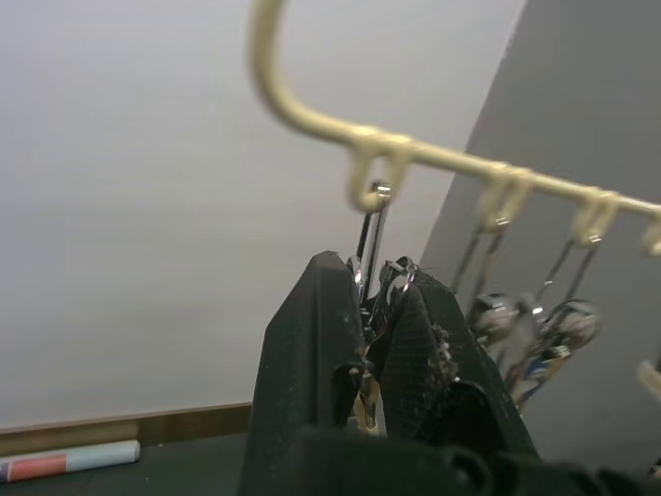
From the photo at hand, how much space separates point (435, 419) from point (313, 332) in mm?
24

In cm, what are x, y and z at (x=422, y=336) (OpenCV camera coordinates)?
(1.7, 1.6, 7.3)

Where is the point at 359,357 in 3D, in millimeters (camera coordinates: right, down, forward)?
(5, 17, 64)

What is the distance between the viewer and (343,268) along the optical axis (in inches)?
3.25

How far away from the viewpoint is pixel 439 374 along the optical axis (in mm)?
65

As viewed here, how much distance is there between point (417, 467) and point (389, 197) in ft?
0.251

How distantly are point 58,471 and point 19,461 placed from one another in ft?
0.254

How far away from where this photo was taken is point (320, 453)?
1.91 inches

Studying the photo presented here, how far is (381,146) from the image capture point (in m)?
0.109

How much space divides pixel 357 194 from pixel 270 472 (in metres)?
0.077

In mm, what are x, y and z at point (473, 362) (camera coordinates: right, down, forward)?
(24, 19, 66)

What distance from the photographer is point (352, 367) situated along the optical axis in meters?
0.063

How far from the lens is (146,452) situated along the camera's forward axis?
91.5cm

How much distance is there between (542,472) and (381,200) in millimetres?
77

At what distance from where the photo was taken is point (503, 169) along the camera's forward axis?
14.0 cm

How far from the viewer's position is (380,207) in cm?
11.5

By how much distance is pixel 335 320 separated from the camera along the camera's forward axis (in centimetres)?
6.9
